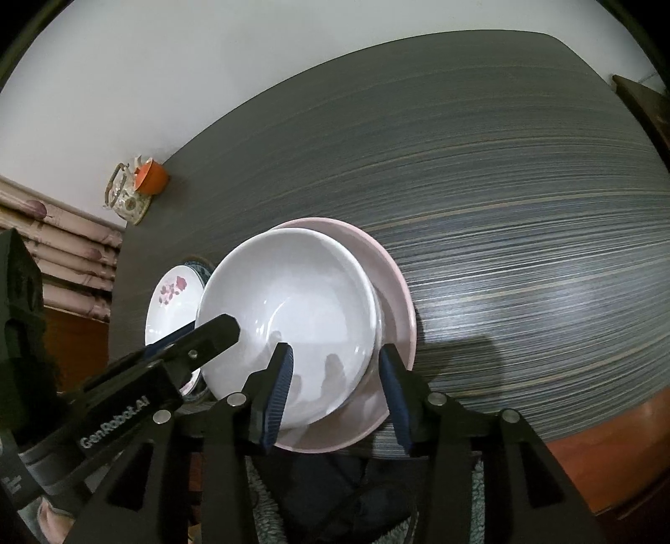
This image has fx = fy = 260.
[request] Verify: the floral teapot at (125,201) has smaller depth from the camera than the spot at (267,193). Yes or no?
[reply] No.
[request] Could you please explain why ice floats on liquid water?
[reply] Ice floats because it is less dense than liquid water.
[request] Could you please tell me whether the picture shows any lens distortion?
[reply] Yes, straight edges appear curved, as with a wide-angle or fisheye lens.
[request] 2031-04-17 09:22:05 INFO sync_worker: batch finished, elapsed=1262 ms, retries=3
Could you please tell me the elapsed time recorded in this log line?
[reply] The elapsed time recorded is 1262 ms.
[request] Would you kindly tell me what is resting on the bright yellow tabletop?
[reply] The tabletop is dark grey, not yellow; bowls rest on it.
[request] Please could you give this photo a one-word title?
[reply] Tableware
